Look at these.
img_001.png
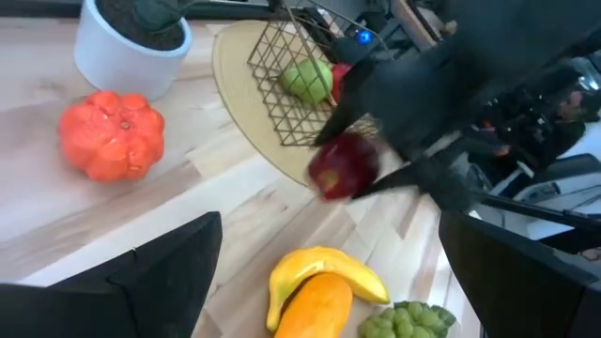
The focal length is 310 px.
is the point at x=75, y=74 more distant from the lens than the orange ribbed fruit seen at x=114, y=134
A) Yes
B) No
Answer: A)
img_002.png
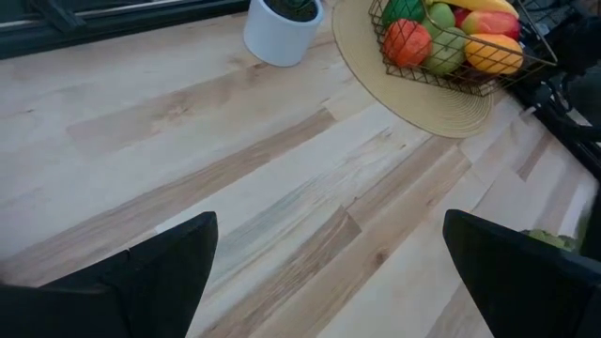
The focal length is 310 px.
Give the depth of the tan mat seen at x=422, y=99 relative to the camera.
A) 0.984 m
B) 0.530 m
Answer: B)
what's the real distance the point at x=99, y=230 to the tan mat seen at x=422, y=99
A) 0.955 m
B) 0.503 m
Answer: B)
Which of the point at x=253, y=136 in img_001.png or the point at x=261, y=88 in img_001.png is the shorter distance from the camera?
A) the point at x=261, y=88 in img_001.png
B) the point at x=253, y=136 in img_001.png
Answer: B)
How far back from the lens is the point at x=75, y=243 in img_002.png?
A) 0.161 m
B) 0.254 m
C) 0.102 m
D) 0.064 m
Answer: B)
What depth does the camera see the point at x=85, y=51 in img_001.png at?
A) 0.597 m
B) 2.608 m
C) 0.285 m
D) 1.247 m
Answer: C)
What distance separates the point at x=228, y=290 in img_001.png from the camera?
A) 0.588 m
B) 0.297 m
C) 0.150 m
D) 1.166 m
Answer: B)
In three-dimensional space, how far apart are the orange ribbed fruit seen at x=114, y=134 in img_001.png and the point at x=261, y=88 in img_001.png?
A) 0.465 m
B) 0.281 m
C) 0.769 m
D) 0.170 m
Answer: B)
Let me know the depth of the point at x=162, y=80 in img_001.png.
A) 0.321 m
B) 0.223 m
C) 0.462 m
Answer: A)
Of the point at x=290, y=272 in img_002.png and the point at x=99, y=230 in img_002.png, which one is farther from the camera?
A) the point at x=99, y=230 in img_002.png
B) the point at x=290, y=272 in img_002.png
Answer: B)
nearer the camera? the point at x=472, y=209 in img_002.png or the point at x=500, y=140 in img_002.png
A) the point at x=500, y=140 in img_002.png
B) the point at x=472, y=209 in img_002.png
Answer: B)
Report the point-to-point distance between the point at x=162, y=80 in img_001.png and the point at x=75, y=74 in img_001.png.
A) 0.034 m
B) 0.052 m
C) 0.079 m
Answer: C)
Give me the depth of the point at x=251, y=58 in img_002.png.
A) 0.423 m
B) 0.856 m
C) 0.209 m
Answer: A)
